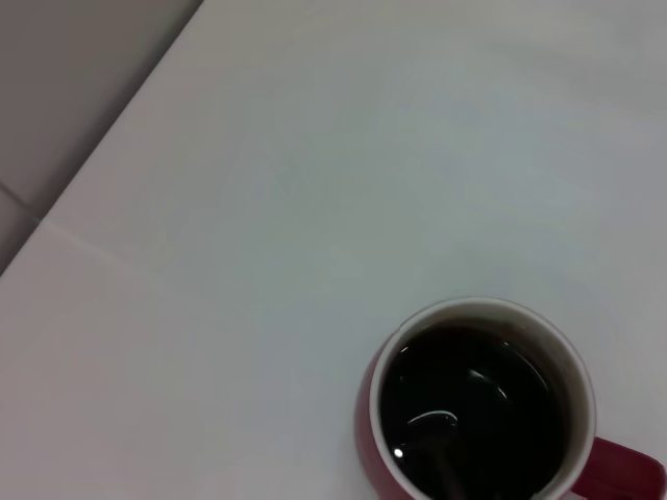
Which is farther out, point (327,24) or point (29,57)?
Farther: point (327,24)
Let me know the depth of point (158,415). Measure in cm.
32.1 cm from the camera.
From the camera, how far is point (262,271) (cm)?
It's 34.6 cm away.
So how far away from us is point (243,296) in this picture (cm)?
Around 34.1 cm.
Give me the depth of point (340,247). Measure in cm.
The camera is 34.7 cm from point (340,247).
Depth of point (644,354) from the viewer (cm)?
About 31.4 cm.
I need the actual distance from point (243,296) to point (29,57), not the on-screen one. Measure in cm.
About 16.0 cm apart.
